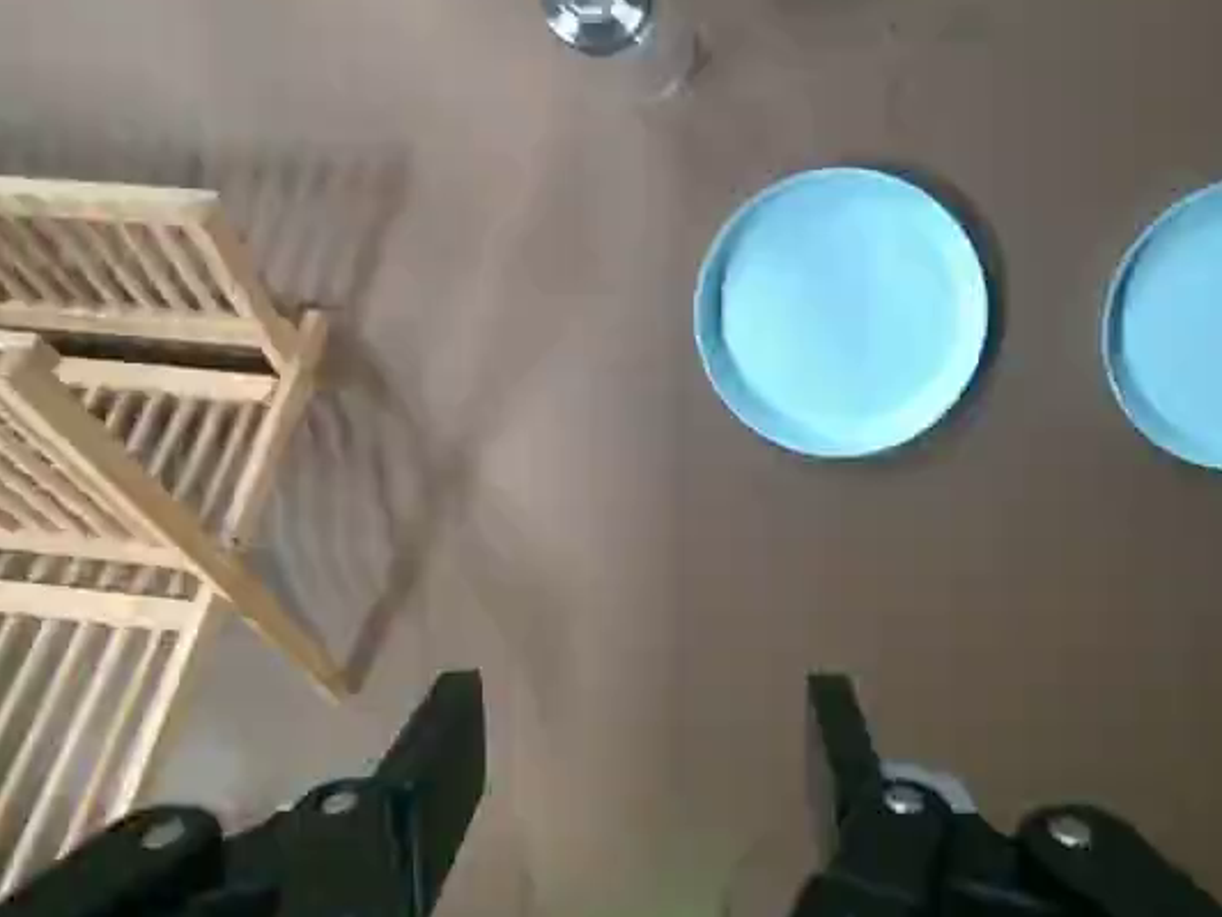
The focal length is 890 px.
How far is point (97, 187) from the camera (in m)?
0.48
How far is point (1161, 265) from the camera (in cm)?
55.9
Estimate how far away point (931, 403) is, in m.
0.59
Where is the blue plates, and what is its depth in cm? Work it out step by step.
Position in the image: (844, 309)
Endpoints: (694, 313), (991, 313)
Apparent size = 991 - 694 = 297 px
Actual size ≈ 19.1 cm
Distance = focal length × actual size / apparent size = 890 × 19.1 / 297 = 57.2 cm
